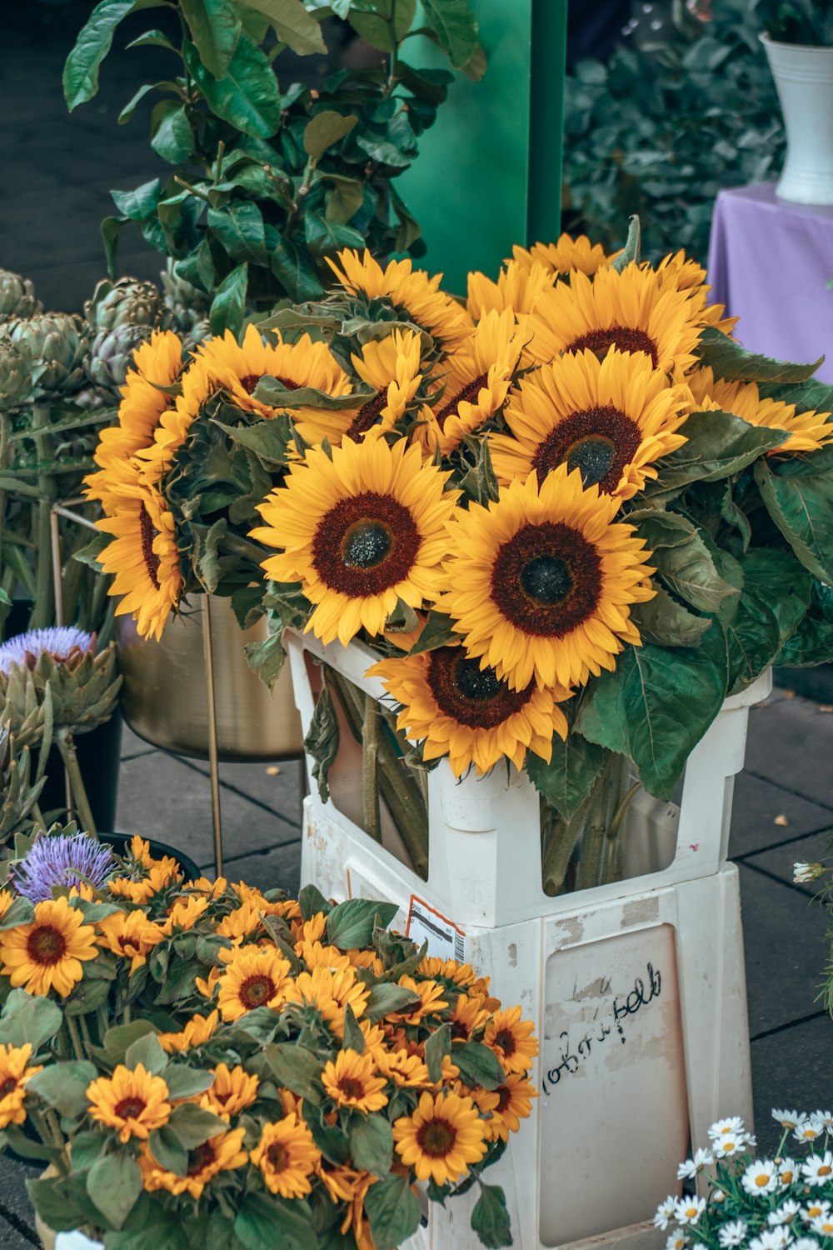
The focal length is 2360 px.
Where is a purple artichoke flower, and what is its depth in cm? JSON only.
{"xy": [62, 865], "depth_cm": 208.0}
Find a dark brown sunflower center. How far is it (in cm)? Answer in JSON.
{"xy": [547, 579], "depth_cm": 189.0}
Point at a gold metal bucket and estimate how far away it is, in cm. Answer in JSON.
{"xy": [184, 690], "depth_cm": 256.0}
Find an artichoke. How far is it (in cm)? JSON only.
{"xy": [127, 305], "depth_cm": 251.7}
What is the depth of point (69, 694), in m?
2.39
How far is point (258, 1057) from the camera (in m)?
1.83
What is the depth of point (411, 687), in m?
1.94
